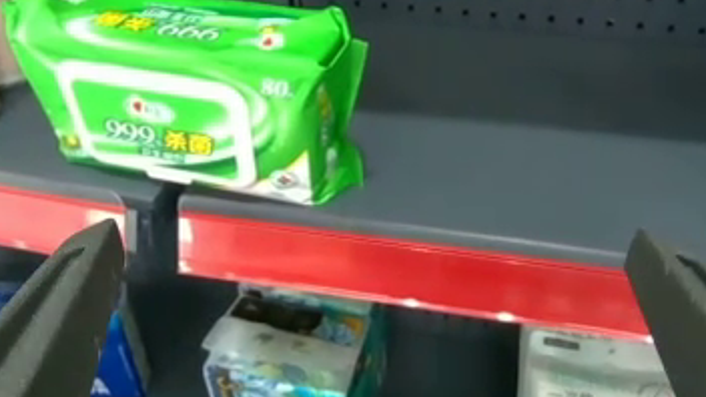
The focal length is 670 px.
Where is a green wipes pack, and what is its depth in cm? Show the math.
Position in the image: (191, 77)
Edges: (21, 67), (351, 110)
Size in pixels = √((351 - 21)² + (110 - 67)²) = 333 px
Actual size ≈ 19.0 cm
Depth = focal length · actual size / size in pixels = 670 · 19.0 / 333 = 38.2 cm
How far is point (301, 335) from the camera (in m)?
0.599
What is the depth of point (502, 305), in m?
0.378
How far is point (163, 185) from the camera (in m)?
0.417
